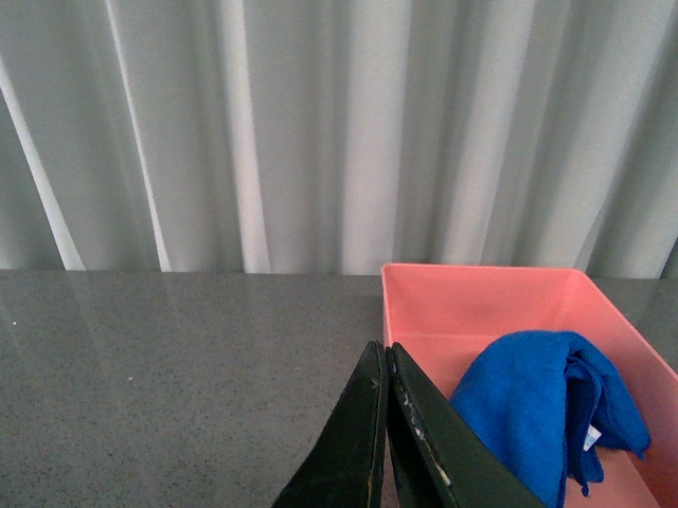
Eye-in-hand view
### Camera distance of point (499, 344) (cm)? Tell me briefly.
Roughly 41.4 cm from the viewpoint.

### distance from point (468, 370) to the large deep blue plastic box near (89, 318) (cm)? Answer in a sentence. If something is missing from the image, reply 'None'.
None

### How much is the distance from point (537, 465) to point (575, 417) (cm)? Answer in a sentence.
The distance is about 7.3 cm.

